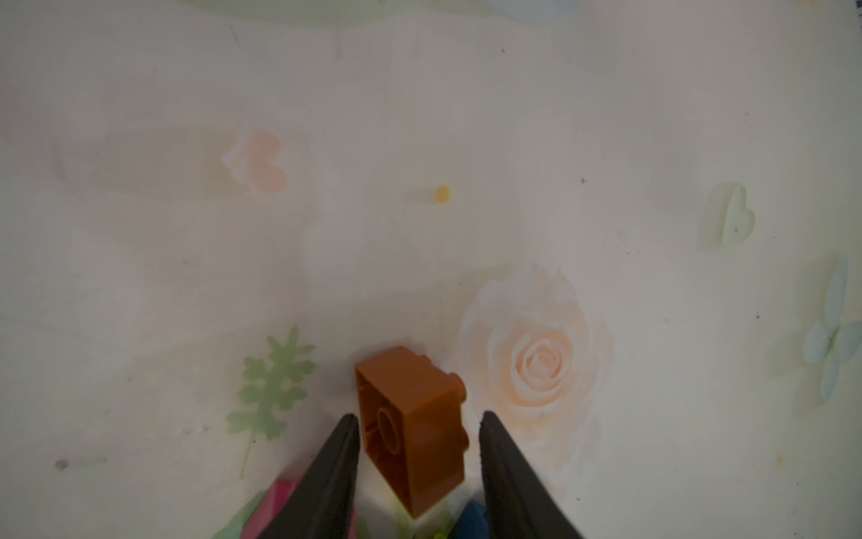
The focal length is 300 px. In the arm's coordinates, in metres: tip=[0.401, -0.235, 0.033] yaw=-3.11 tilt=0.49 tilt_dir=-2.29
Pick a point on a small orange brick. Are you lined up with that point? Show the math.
Small orange brick: pixel (410, 396)
Going straight down, the gripper lands at: (421, 431)
Gap right in the image ≈ -0.006 m
Gap up in the image ≈ 0.017 m
Image right, in the arm's axes = (cos(yaw), sin(yaw)) = (cos(-3.11), sin(-3.11)) = (-1.000, -0.032)
Image up, in the arm's axes = (-sin(yaw), cos(yaw)) = (0.032, -1.000)
Move = gap right × image right + gap up × image up = -0.006 × (-1.000, -0.032) + 0.017 × (0.032, -1.000) = (0.007, -0.017) m
Target = tip + move = (0.401, -0.235) + (0.007, -0.017) = (0.408, -0.252) m
Distance to move = √(0.007² + (-0.017)²) = 0.018 m
Lined up (within 0.02 m)? 0.018 < 0.02, so yes
